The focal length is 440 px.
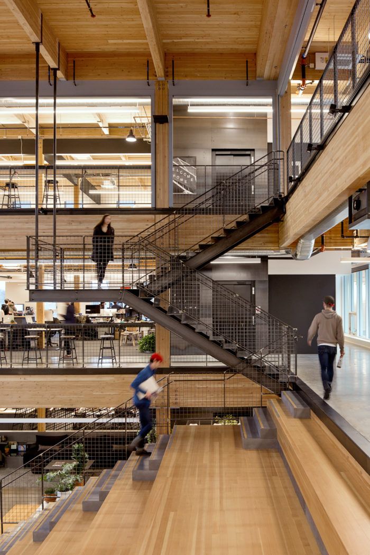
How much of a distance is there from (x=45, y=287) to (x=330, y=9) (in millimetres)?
12177

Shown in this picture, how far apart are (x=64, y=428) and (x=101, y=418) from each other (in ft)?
7.63

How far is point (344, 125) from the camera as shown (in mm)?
4754

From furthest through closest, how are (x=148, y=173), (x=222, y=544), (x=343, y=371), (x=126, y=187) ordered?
(x=126, y=187), (x=148, y=173), (x=343, y=371), (x=222, y=544)

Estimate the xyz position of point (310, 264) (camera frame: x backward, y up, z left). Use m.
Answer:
(-12.50, 0.38, -3.53)

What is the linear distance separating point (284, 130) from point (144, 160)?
776 cm

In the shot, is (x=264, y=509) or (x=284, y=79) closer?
(x=264, y=509)

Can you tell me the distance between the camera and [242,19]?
1034cm

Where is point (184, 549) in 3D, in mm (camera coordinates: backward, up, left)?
(-4527, -2783, 3)

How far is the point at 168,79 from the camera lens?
39.2 feet

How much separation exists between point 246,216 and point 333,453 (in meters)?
7.17

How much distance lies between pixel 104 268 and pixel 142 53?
241 inches

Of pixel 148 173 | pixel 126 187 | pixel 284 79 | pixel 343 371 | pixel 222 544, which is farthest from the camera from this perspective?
pixel 126 187

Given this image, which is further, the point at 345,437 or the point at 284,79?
the point at 284,79

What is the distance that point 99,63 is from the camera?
1196cm

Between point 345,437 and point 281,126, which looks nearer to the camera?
point 345,437

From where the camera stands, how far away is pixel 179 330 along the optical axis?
9367mm

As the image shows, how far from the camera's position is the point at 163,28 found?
10.8 meters

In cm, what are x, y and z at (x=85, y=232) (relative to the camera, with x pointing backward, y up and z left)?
(-1177, 119, 263)

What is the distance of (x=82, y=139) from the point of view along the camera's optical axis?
1468 centimetres

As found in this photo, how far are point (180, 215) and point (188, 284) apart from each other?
2.03 metres

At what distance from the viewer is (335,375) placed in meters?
8.65

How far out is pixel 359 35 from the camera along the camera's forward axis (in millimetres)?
4266
